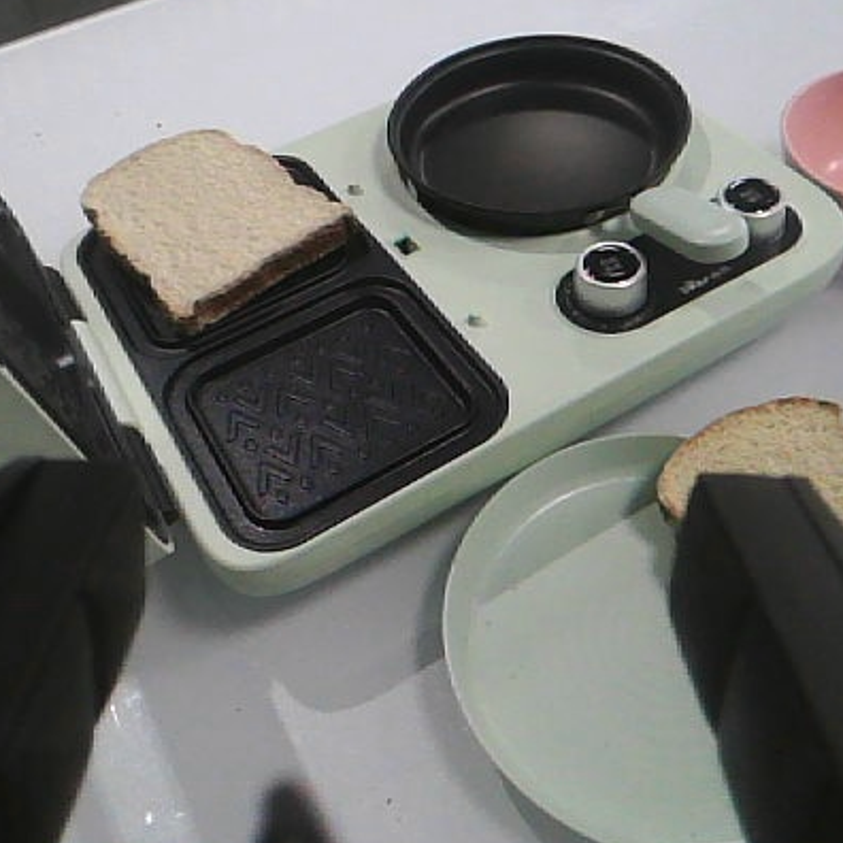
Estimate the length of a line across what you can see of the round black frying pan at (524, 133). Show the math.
Physical size: about 16.3 cm
Opposite edges: (388, 135), (686, 135)
Apparent size = 686 - 388 = 298 px
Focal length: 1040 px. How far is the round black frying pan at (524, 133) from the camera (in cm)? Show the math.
Depth = focal length * physical size / apparent size = 1040 * 16.3 / 298 = 56.9 cm
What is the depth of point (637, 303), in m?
0.484
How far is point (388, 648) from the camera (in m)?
0.450
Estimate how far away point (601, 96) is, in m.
0.619
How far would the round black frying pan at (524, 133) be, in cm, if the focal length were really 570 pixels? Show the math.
Depth = focal length * physical size / apparent size = 570 * 16.3 / 298 = 31.2 cm
